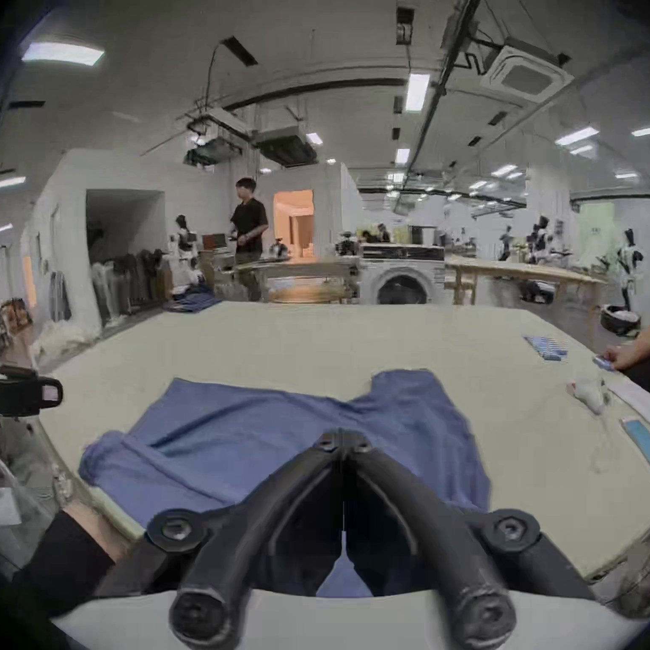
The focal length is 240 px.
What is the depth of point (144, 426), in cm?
33.9
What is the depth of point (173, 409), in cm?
40.1
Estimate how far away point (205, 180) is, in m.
4.703
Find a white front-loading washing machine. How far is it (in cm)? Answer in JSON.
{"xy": [398, 274], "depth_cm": 157.8}
